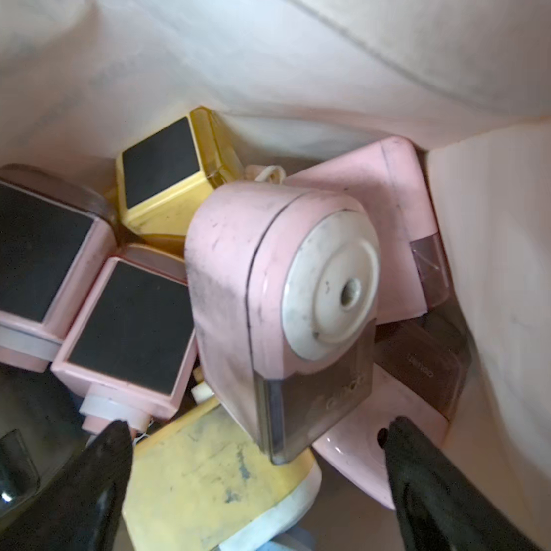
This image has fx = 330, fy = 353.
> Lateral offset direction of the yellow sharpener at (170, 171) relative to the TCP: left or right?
left
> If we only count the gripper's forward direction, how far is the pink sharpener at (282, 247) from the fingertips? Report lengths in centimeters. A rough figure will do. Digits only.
2
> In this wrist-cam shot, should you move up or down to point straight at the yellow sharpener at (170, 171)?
up
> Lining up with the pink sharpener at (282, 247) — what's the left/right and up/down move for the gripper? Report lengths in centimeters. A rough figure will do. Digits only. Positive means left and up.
(0, 5)
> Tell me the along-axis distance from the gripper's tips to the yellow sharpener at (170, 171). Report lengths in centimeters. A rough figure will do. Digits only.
8
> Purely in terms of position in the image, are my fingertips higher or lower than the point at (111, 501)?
higher
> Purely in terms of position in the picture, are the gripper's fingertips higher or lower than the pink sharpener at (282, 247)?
lower
